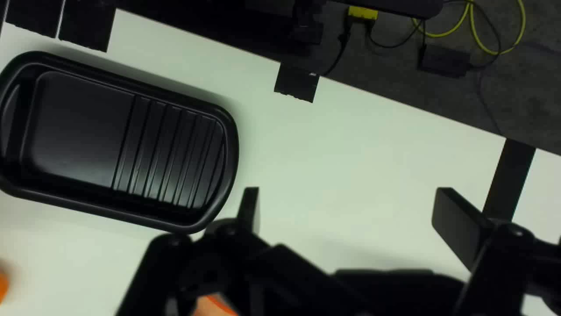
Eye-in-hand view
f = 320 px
Q: How far is the point at (413, 190) to the point at (144, 188) (cm)? Don't use digits.
A: Thirty-four centimetres.
Q: How far is the point at (331, 131) to the point at (43, 236) (cm)? Don't use digits.
A: Thirty-six centimetres.
Q: How far is the point at (449, 13) to the point at (233, 203) (cm)? Don't use digits.
A: One hundred fifteen centimetres.
Q: 50 centimetres: is the point at (43, 236) farther than that from the camera? Return a boolean.
A: False
Q: Is it the case that the point at (526, 51) is closer to the camera than the point at (413, 190)? Return a boolean.
A: False
